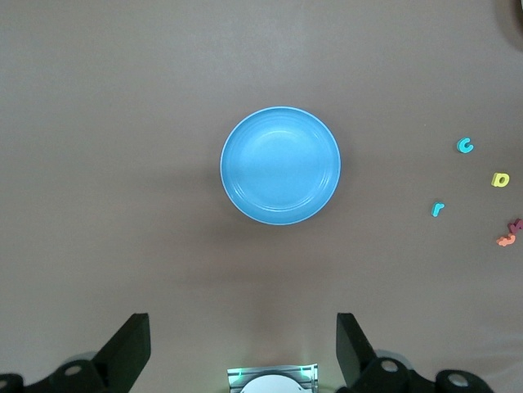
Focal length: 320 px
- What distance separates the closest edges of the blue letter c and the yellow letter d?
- ~6.7 cm
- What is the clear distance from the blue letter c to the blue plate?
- ~20.6 cm
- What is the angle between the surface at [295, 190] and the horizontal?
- ~2°
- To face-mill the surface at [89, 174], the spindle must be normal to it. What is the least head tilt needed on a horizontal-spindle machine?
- ~90°
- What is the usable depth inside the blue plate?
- ~2.0 cm
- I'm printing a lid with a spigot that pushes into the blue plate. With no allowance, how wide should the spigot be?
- ~18.6 cm
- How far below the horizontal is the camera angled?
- ~73°
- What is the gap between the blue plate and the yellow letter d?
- ~28.1 cm
